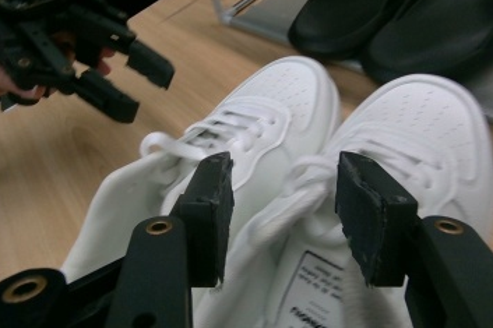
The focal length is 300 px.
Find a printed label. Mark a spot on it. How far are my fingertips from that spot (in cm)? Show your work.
Where the fingertips would meet: at (284, 177), depth ≈ 11.2 cm
Printed label: at (312, 300), depth ≈ 14.0 cm
Ahead = object depth - fingertip depth = 14.0 - 11.2 = 2.8 cm
Right of the fingertips ≈ 1.5 cm
Down from the fingertips ≈ 5.8 cm
Straight-line distance = √(ahead² + right² + down²) = √(2.8² + 1.5² + 5.8²) = 6.6 cm
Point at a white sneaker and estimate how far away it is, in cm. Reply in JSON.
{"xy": [274, 122], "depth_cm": 19.5}
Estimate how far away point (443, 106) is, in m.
0.183
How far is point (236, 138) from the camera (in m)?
0.177
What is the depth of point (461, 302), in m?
0.050
